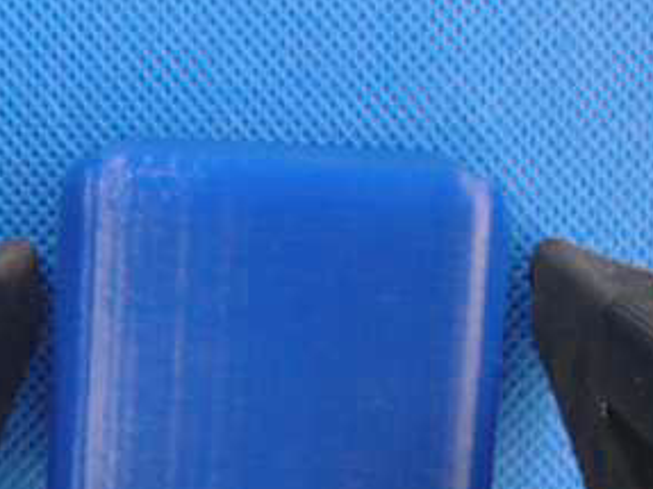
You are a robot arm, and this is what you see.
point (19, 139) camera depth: 16.9 centimetres
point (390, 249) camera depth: 13.9 centimetres
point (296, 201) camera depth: 13.8 centimetres
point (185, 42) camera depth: 16.9 centimetres
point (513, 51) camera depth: 17.1 centimetres
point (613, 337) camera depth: 13.4 centimetres
